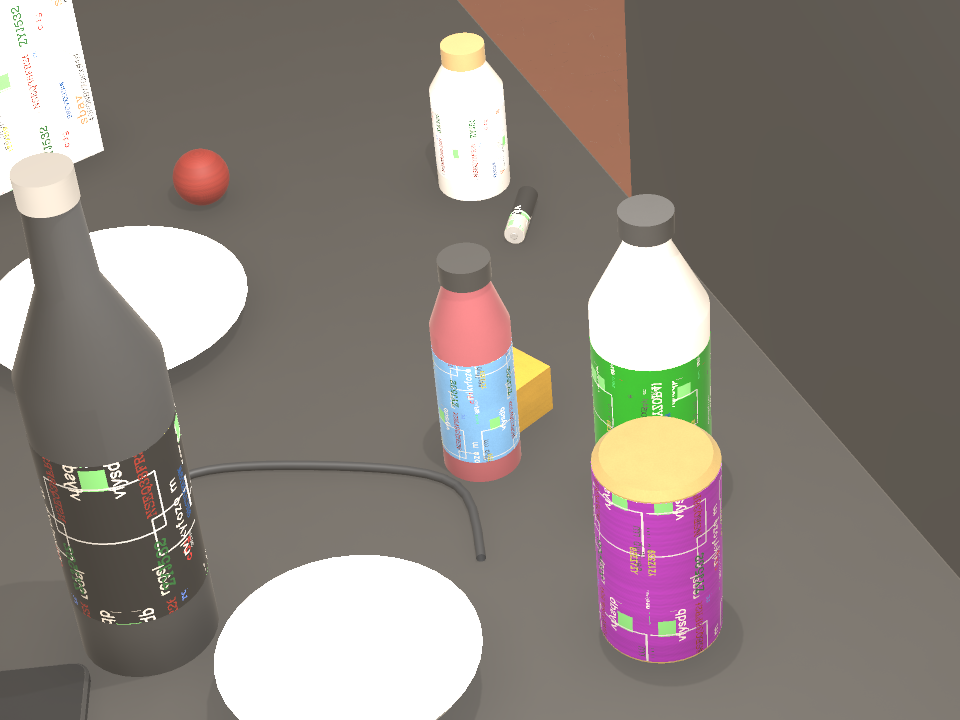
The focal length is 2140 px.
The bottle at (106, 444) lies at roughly 1.06 m from the camera.
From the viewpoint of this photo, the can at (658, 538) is 1.07 m away.
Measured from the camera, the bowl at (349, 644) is 1.16 m away.
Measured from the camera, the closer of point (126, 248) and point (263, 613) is point (263, 613).
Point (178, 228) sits 1.49 m from the camera.
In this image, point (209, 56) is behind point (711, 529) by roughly 0.59 m.
